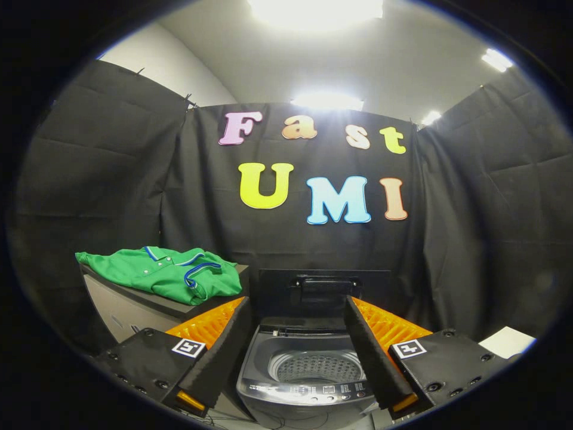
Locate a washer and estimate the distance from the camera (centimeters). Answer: (302, 369), 39.4 cm
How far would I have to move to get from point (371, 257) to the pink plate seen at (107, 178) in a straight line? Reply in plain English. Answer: I don't see a pink plate.
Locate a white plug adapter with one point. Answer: I can't answer that: there isn't a white plug adapter in the photo.
